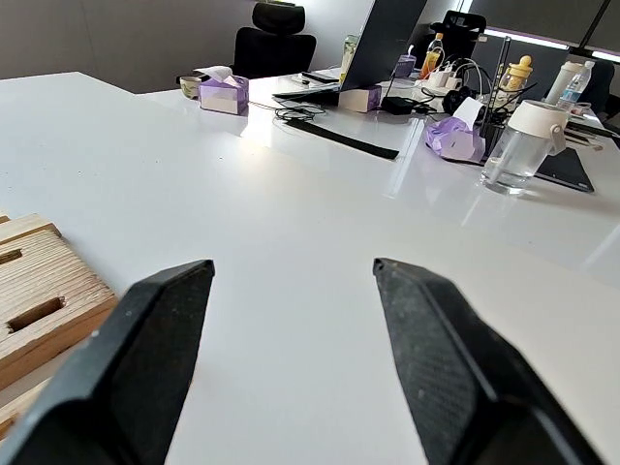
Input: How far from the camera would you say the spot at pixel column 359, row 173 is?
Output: 21.6 in.
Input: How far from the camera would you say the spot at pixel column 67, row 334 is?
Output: 9.0 in.
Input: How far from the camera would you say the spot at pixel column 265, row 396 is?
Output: 8.7 in.
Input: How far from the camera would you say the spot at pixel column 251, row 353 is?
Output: 9.7 in.
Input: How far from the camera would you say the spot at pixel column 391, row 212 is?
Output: 17.8 in.
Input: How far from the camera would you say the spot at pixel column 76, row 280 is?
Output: 10.1 in.
